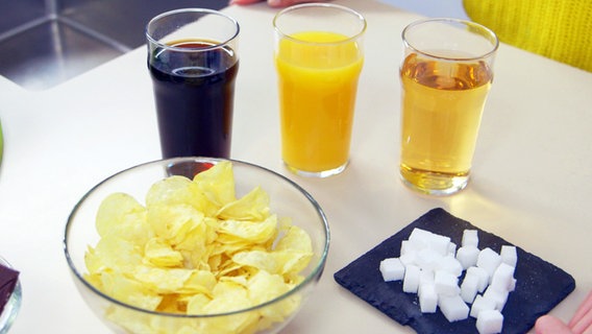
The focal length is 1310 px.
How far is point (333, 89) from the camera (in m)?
0.972
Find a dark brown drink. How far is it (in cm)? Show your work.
Pixel: (194, 97)
Edge pixels: (192, 40), (198, 156)
Size in the image = √((198 − 192)² + (156 − 40)²) = 116 px
Physical size ≈ 8.4 cm
Distance = focal length × physical size / size in the image = 1310 × 8.4 / 116 = 94.9 cm
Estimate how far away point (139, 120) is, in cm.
107.3
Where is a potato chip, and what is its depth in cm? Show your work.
Pixel: (179, 194)
Edge pixels: (149, 189), (220, 206)
Size in the image = √((220 − 149)² + (206 − 189)²) = 73 px
Physical size ≈ 5.0 cm
Distance = focal length × physical size / size in the image = 1310 × 5.0 / 73 = 89.7 cm
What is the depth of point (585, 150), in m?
1.047
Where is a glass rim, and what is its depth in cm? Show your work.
Pixel: (214, 315)
Edge pixels: (62, 242), (328, 240)
Size in the image = √((328 − 62)² + (242 − 240)²) = 266 px
Physical size ≈ 17.0 cm
Distance = focal length × physical size / size in the image = 1310 × 17.0 / 266 = 83.7 cm
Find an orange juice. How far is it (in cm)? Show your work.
Pixel: (317, 98)
Edge pixels: (314, 172), (319, 31)
Size in the image = √((319 − 314)² + (172 − 31)²) = 141 px
Physical size ≈ 10.5 cm
Distance = focal length × physical size / size in the image = 1310 × 10.5 / 141 = 97.6 cm
